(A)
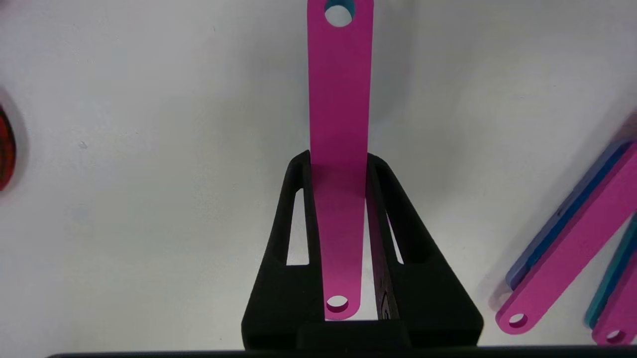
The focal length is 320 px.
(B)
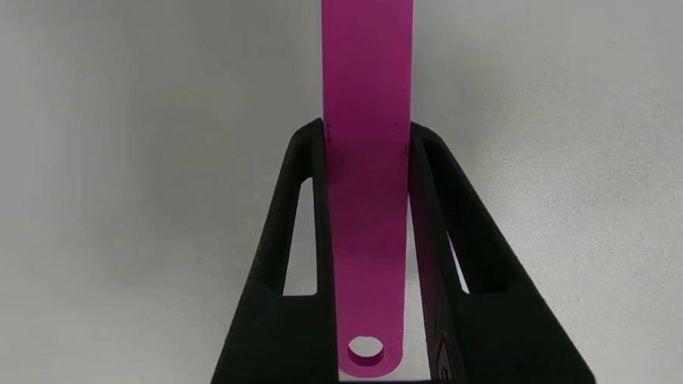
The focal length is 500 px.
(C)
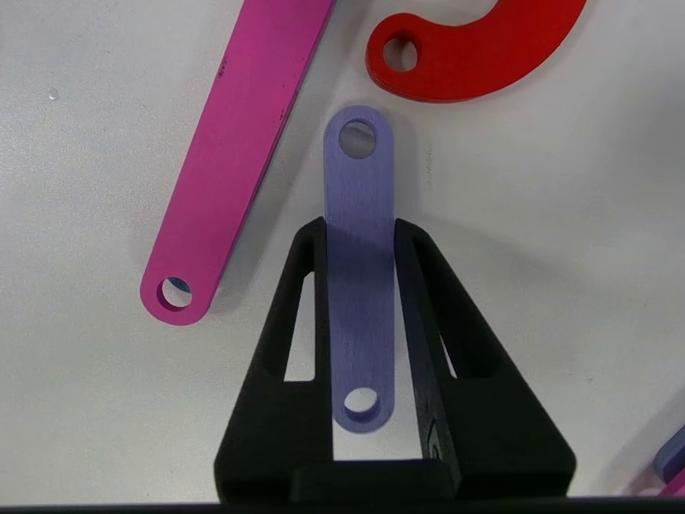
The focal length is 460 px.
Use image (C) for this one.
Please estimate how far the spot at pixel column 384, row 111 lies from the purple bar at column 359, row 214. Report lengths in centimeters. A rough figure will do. 3 cm
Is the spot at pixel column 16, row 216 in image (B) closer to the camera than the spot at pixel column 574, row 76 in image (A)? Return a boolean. False
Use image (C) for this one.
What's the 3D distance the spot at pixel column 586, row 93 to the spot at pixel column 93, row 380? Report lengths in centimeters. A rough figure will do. 17 cm
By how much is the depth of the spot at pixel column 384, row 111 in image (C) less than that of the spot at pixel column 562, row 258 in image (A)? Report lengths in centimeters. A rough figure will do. 2 cm
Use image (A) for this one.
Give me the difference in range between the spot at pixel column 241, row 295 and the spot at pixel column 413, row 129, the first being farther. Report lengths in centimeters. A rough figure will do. 3 cm
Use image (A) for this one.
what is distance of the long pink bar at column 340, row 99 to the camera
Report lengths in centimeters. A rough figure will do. 11 cm
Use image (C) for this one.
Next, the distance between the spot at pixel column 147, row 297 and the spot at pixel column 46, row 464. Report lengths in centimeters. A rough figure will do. 7 cm
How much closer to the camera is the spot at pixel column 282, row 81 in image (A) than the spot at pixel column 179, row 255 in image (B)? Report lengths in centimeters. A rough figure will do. 3 cm
